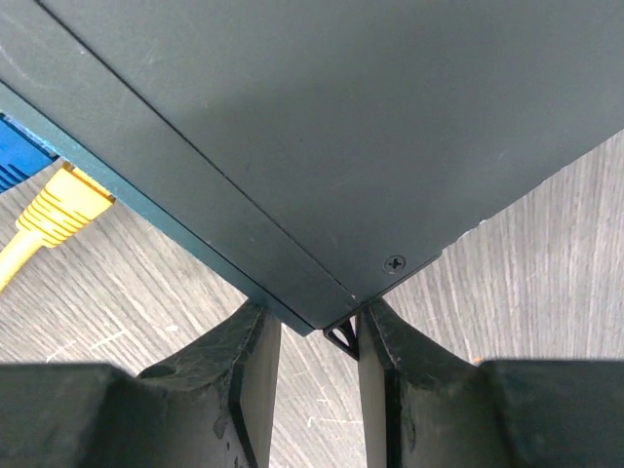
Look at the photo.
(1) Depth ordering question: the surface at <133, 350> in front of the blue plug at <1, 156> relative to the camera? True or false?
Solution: false
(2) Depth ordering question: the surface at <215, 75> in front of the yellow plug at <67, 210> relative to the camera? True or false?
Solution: true
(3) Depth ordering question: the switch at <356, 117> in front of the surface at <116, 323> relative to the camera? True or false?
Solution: true
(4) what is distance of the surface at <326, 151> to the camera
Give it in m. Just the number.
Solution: 0.089
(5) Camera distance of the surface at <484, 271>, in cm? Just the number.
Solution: 17.7
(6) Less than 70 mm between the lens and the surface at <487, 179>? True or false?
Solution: false
